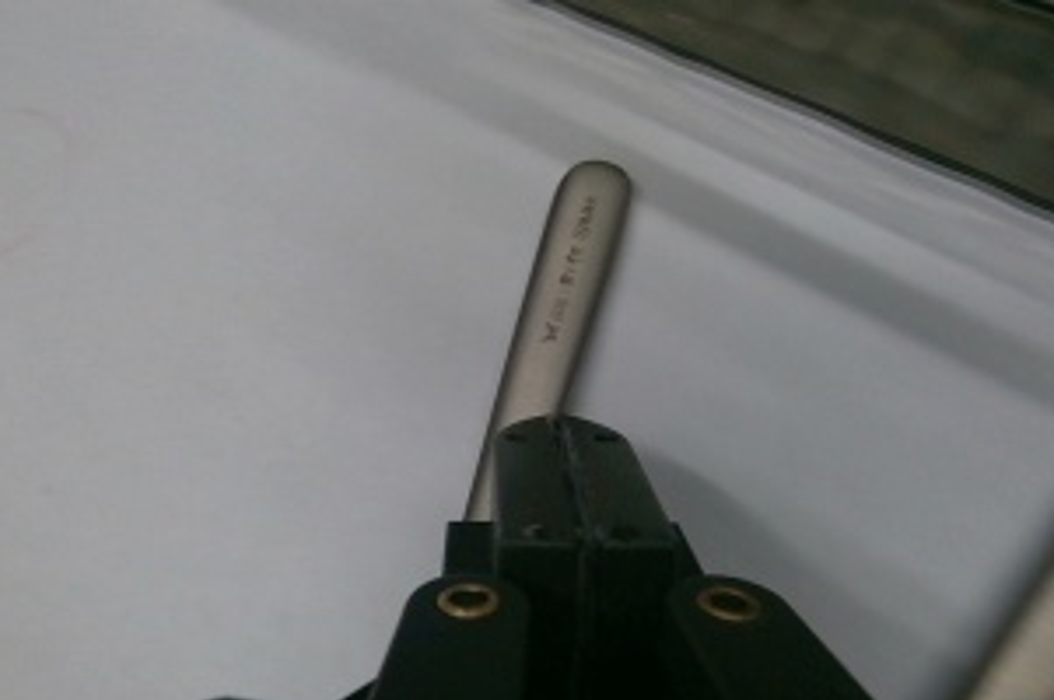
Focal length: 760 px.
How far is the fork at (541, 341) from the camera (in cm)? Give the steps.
Physical size ~ 1.1 cm
Edge pixels: (515, 333), (579, 354)
Size in pixels = sqrt((579 - 515)**2 + (354 - 333)**2) = 67 px
Depth = focal length * physical size / size in pixels = 760 * 1.1 / 67 = 12.5 cm
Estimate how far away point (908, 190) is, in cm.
12.6
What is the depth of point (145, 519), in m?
0.123
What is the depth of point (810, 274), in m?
0.123
